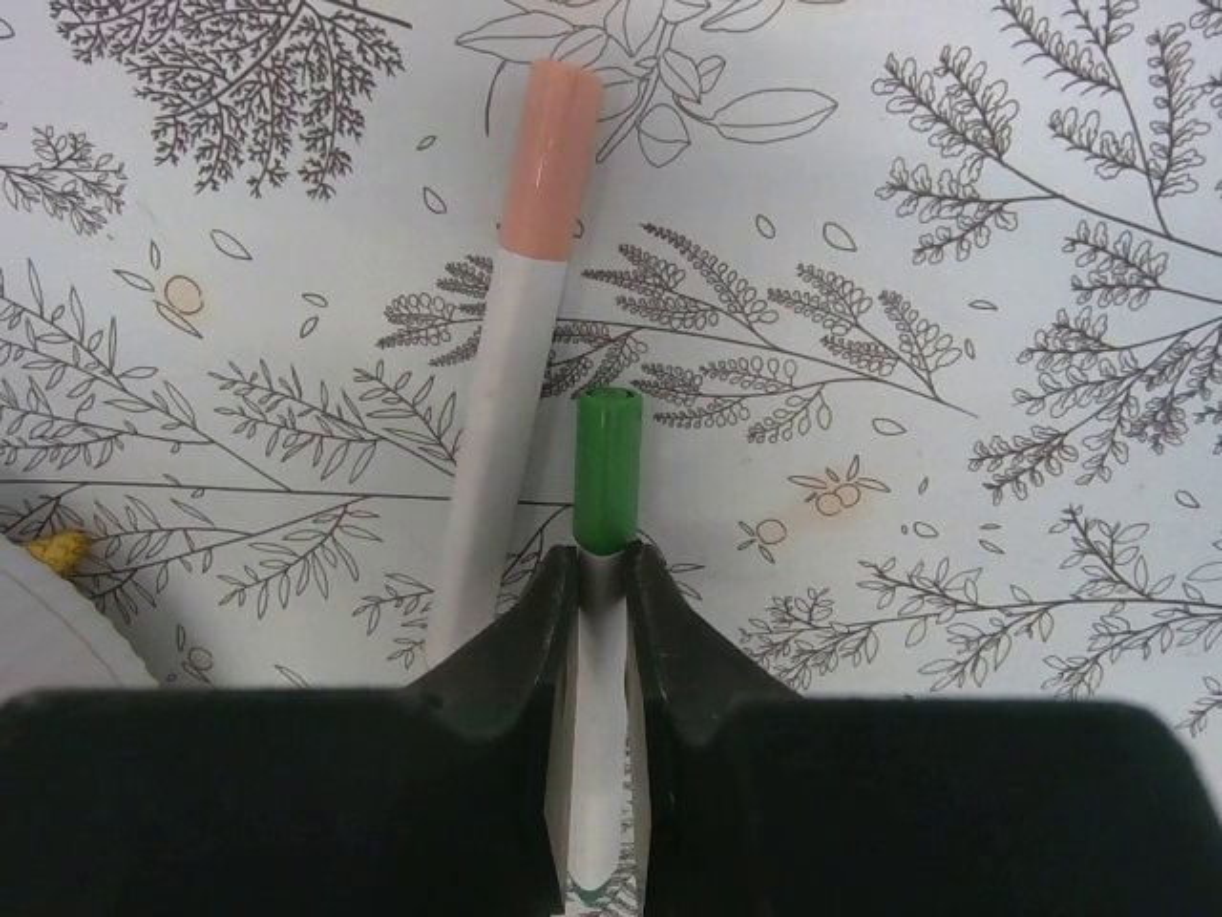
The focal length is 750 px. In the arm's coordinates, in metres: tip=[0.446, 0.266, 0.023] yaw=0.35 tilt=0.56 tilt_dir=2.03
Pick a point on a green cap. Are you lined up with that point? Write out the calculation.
Green cap: pixel (608, 411)
Going straight down, the gripper lands at: (607, 549)
Offset right in the image ≈ 0.001 m
Offset up in the image ≈ 0.032 m
Image right, in the arm's axes = (cos(yaw), sin(yaw)) = (cos(0.35), sin(0.35)) = (0.939, 0.343)
Image up, in the arm's axes = (-sin(yaw), cos(yaw)) = (-0.343, 0.939)
Move = offset right * image right + offset up * image up = 0.001 * (0.939, 0.343) + 0.032 * (-0.343, 0.939) = (-0.010, 0.030) m
Goal = tip + move = (0.446, 0.266) + (-0.010, 0.030) = (0.436, 0.296) m
Length of the move = sqrt((-0.010)^2 + 0.030^2) = 0.032 m
Lined up (within 0.02 m)? 0.032 >= 0.02, so no
